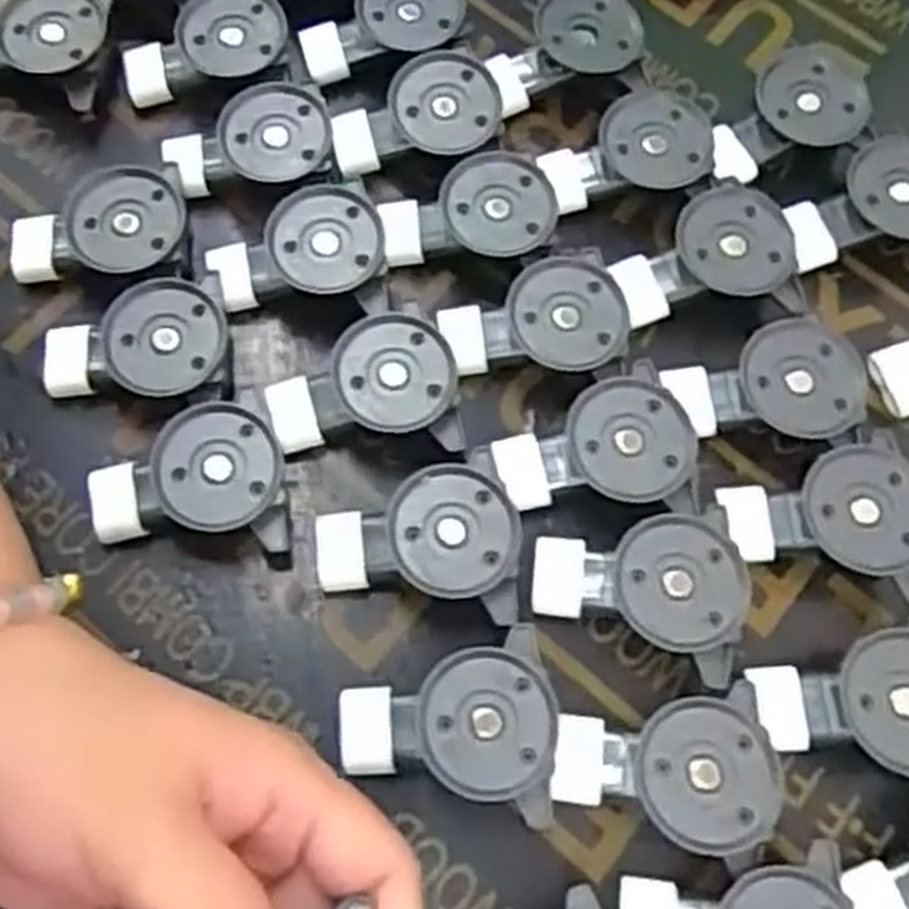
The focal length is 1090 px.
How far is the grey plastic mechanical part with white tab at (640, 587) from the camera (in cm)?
36.5
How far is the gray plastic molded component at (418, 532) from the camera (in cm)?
37.1
